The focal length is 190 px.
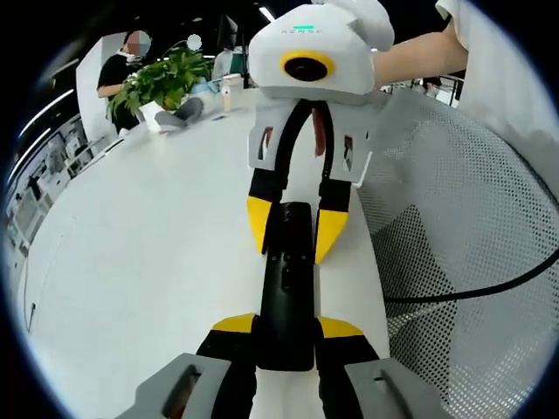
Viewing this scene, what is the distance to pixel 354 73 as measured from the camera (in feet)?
0.224

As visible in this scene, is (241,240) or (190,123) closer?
(241,240)

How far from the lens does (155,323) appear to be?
4.36 inches

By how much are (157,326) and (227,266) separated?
0.289 feet

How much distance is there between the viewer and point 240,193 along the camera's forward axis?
222 mm

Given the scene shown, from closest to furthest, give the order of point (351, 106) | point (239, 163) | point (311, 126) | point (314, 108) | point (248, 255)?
point (351, 106), point (314, 108), point (248, 255), point (239, 163), point (311, 126)

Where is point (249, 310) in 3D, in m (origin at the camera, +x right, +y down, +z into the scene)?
(-0.031, 0.065, 0.129)

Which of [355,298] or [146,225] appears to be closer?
[355,298]

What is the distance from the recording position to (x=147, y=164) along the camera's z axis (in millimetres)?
302

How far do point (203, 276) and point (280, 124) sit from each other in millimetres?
139

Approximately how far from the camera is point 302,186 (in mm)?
232

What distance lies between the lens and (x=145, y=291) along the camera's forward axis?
12.9 centimetres

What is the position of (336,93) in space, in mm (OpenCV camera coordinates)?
(30, -85, 94)

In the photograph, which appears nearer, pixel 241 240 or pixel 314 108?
pixel 314 108

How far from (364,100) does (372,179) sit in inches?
6.83

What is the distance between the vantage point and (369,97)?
0.090 meters

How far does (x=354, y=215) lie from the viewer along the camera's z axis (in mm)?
198

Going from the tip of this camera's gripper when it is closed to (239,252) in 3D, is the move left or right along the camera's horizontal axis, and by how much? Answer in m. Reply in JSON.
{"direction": "left", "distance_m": 0.044}

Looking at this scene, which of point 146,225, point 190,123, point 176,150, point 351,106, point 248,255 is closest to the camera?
point 351,106

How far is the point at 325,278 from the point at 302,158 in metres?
0.205

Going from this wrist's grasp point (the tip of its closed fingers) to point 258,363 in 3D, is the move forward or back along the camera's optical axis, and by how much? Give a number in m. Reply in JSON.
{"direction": "back", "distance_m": 0.031}

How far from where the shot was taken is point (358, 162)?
12.0 cm

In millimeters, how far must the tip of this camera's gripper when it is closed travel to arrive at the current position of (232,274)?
53

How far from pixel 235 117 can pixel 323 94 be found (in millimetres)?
495

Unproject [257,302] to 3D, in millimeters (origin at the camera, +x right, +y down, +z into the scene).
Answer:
(-25, 59, 134)

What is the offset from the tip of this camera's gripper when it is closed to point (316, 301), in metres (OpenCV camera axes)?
(0.023, 0.008, 0.010)

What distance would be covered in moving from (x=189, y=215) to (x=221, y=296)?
4.45 inches
